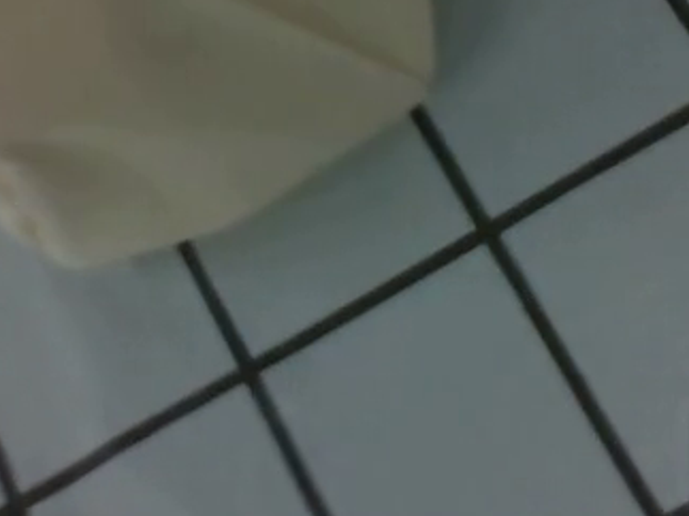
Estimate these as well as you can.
- What's the z-distance of the spot at pixel (517, 508) from the camera? Measure in centimetres.
- about 20.8 centimetres
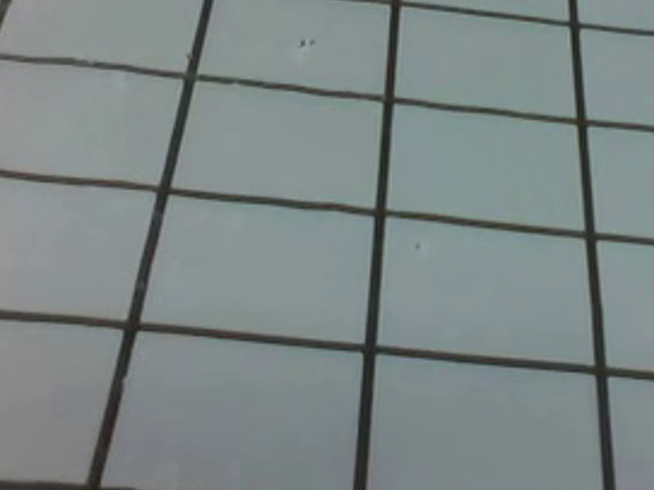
- What's the z-distance of the spot at pixel (357, 284) from the camera? Measure in centimetres.
- about 32.8 centimetres
